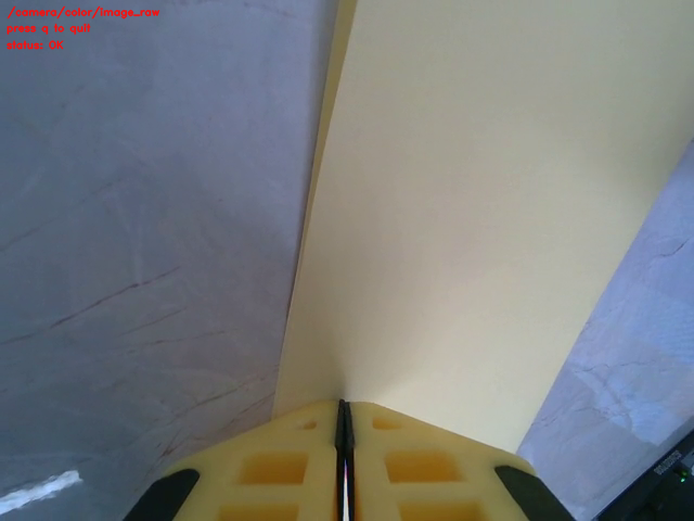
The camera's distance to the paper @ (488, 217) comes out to 9.5 centimetres.
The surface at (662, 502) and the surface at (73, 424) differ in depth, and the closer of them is the surface at (73, 424).
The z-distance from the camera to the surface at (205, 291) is 6.4 centimetres.
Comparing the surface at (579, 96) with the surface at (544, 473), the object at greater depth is the surface at (544, 473).
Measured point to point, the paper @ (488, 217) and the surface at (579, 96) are 3.4 centimetres apart.
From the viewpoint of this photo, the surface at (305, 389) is 8.5 centimetres away.
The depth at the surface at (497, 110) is 8.3 centimetres.
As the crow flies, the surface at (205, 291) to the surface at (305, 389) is 3.3 centimetres.
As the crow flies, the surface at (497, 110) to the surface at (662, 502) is 44.2 centimetres.
